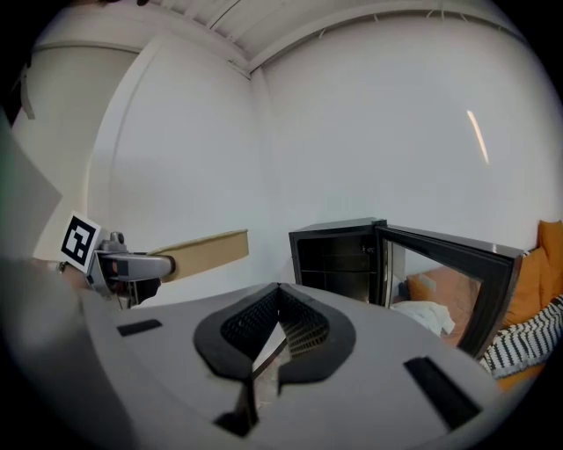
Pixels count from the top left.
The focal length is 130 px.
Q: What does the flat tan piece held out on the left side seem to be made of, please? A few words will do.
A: Cardboard or wood
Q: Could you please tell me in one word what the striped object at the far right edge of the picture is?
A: Pillow
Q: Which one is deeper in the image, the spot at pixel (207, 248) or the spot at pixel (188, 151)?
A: the spot at pixel (188, 151)
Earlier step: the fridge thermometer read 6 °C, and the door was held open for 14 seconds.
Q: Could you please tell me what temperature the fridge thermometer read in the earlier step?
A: 6 °C
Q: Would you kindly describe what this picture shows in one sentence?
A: A wide-angle view past a gripper shows a small black fridge with its door open against a white wall, with orange and striped fabric on the right and another robotic gripper holding a flat tan object on the left.
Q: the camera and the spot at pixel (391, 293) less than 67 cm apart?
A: yes
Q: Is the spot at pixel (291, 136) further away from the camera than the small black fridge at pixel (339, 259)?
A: yes
